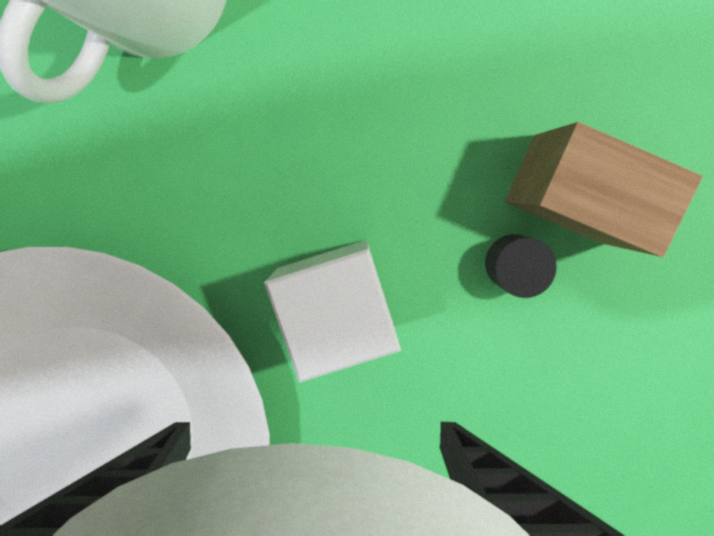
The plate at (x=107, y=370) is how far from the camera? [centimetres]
Approximately 30.4 cm

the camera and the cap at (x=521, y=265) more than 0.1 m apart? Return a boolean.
True

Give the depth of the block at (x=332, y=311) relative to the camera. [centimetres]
Approximately 25.5 cm

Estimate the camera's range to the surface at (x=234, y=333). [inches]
Approximately 12.0 in

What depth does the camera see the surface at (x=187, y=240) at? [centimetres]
Approximately 29.9 cm

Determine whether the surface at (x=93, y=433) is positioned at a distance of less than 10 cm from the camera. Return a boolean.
False

